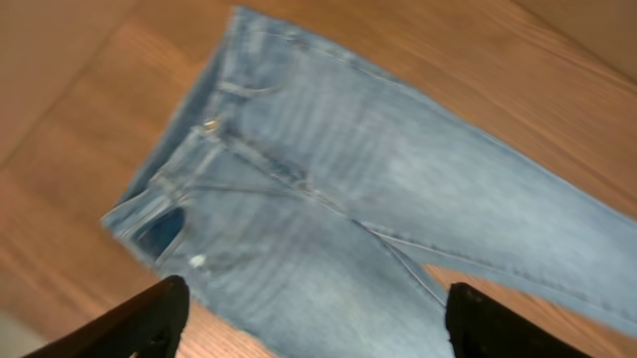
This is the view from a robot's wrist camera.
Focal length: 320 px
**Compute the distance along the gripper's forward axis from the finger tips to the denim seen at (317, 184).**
0.350 m

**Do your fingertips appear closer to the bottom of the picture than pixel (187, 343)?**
no

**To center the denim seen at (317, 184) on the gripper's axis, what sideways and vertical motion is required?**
0.004 m left; 0.141 m down

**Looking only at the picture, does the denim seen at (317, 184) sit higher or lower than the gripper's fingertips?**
higher

